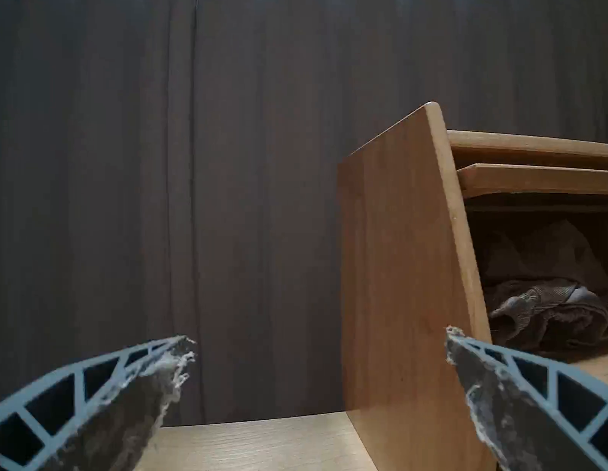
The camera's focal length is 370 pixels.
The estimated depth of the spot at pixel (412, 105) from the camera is 45 in.
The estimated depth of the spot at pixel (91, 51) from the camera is 38 in.
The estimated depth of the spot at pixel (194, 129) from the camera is 41 in.
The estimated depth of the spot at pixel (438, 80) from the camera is 45 in.
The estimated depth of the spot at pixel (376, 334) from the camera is 16 in.
